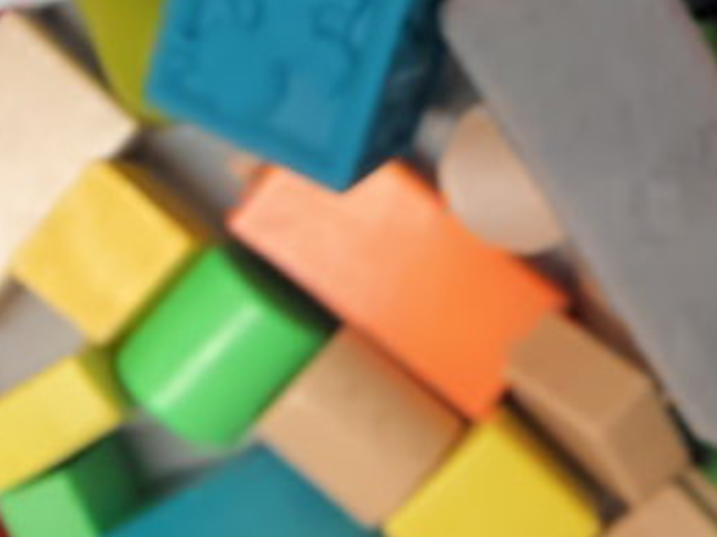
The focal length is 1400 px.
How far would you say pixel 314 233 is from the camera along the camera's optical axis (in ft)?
1.345

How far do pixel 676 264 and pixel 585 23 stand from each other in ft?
0.203

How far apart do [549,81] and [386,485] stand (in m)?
0.127

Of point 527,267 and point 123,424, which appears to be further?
point 123,424

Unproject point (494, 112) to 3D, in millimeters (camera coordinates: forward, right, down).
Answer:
(345, 33, -38)

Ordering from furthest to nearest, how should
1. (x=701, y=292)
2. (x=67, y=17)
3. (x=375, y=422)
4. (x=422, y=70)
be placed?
1. (x=67, y=17)
2. (x=375, y=422)
3. (x=422, y=70)
4. (x=701, y=292)

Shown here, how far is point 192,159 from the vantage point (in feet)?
1.428

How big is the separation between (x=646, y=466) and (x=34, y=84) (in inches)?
7.86

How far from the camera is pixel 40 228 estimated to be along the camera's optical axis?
40.9cm

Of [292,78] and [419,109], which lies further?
[419,109]

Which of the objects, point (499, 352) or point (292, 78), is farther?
point (499, 352)

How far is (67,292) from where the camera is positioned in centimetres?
41.1

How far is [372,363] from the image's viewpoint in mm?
404

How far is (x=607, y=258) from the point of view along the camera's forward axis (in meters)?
0.342

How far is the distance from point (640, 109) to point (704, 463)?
0.432 feet

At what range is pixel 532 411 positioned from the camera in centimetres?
40.6

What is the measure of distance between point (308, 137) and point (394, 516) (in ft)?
0.367

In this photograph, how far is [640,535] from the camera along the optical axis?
1.343ft

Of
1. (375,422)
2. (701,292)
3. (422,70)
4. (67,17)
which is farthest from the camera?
(67,17)

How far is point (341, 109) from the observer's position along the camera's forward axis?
1.142 ft

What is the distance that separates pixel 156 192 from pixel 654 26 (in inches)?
6.04

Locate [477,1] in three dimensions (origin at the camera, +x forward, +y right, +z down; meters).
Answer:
(0.344, 0.029, -0.064)

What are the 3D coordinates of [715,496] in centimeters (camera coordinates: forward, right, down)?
(41.0, 10.7, 6.8)
